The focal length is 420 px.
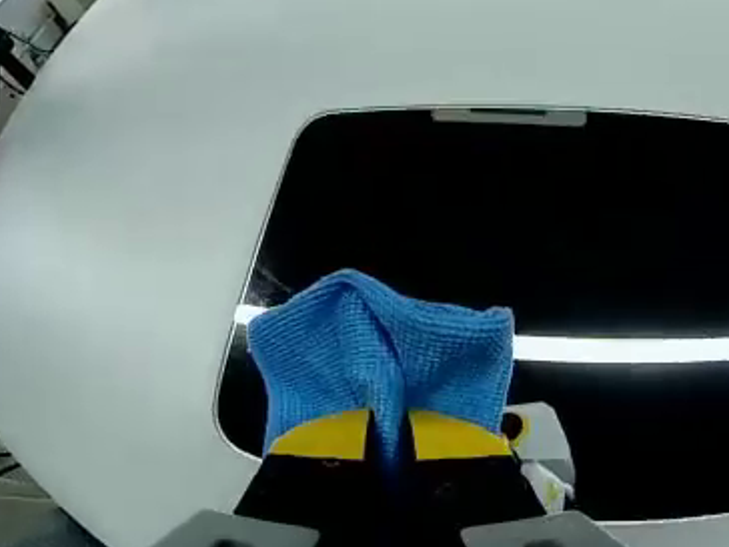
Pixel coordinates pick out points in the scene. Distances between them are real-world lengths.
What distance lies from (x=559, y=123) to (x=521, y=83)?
34mm

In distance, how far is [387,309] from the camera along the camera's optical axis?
0.362 ft

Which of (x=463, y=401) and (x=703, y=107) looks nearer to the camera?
(x=463, y=401)

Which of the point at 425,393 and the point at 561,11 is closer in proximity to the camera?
the point at 425,393

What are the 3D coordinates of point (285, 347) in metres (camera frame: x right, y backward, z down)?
(-0.024, -0.126, 0.023)

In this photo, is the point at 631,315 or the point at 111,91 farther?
the point at 111,91

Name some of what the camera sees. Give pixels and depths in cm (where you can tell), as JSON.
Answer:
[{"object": "dark rectangular mirror", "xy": [563, 219]}, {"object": "bunched blue cleaning cloth", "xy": [379, 349], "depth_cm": 11.1}]

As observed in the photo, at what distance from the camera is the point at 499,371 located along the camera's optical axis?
0.109 metres

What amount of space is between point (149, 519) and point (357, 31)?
0.295 meters

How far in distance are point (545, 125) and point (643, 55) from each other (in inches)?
3.24

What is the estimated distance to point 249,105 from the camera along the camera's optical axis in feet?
0.767

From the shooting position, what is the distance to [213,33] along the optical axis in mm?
295

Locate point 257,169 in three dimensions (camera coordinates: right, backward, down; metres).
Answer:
(-0.056, -0.209, -0.053)

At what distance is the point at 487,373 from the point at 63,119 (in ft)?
1.542

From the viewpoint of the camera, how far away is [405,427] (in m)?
0.105

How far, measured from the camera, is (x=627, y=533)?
0.098 meters

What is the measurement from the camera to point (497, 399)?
111mm

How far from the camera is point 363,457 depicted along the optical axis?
0.293 ft
